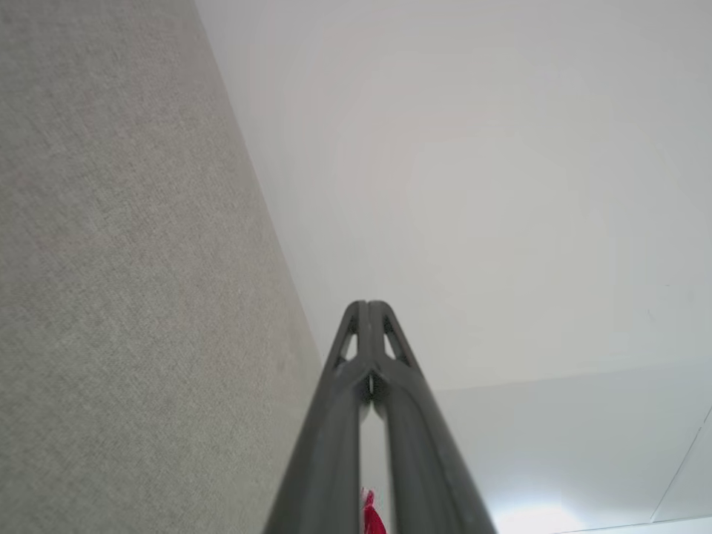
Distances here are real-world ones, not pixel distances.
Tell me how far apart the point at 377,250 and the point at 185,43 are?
381 mm

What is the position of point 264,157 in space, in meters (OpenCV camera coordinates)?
(-0.137, -0.164, 0.557)

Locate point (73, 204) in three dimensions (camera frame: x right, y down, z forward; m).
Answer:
(-0.127, -0.028, 0.165)

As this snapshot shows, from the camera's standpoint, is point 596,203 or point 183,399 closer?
point 183,399

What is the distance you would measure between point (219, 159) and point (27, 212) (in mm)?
182

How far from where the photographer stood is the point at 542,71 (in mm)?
455

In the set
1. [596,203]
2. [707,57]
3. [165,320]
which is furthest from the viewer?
[596,203]

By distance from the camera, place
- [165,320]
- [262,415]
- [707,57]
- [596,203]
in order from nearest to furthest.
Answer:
[165,320], [262,415], [707,57], [596,203]

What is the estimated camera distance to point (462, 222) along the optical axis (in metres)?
0.558

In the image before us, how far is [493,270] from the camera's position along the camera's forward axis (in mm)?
588

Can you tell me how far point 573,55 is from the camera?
43.6 cm

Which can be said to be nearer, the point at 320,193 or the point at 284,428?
the point at 284,428

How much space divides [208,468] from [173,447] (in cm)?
3.6

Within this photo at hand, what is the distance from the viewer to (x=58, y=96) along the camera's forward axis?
165mm

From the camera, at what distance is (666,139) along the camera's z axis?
453 millimetres

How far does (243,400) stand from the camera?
0.277 meters

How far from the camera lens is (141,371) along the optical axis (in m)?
0.187

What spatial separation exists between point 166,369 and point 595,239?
0.592m

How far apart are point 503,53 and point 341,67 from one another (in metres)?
0.209

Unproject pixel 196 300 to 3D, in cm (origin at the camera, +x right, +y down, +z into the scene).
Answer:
(-10.4, 2.2, 24.1)

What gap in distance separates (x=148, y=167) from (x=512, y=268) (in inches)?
20.87

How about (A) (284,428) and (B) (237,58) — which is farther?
(B) (237,58)

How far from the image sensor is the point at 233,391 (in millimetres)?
265
